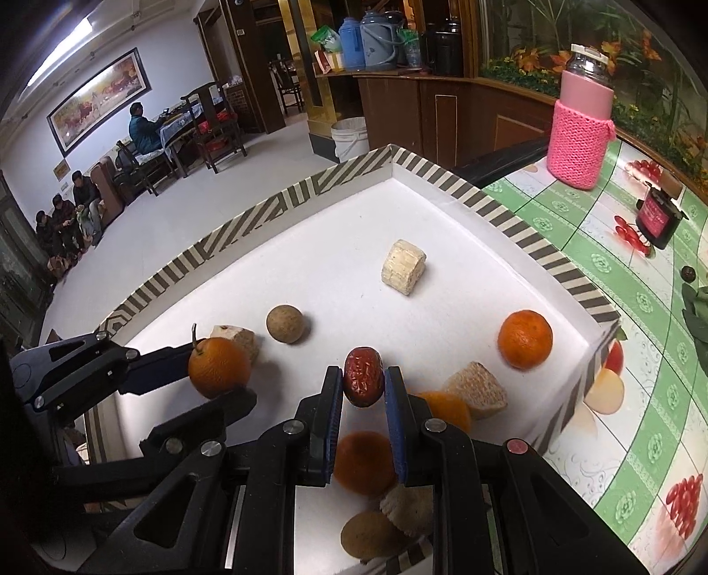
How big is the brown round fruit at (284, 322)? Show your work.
Real size: about 2.3 cm
Edge pixels: (273, 308), (298, 340)
Size in the image = sqrt((298 - 273)^2 + (340 - 308)^2) = 41 px
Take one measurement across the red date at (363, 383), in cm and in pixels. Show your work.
Real size: about 2.9 cm
Edge pixels: (363, 346), (363, 408)
Size in the image = 408 - 346 = 62 px
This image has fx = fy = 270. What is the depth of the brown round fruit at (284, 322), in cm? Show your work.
Depth = focal length * real size / size in the image = 270 * 2.3 / 41 = 15.1 cm
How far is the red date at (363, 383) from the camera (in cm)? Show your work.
Depth = focal length * real size / size in the image = 270 * 2.9 / 62 = 12.6 cm
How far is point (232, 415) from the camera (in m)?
0.106
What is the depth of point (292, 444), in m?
0.071
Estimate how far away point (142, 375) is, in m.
0.095
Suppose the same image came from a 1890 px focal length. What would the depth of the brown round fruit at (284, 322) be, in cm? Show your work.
Depth = focal length * real size / size in the image = 1890 * 2.3 / 41 = 106.0 cm
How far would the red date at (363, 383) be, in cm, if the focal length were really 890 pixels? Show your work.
Depth = focal length * real size / size in the image = 890 * 2.9 / 62 = 41.6 cm
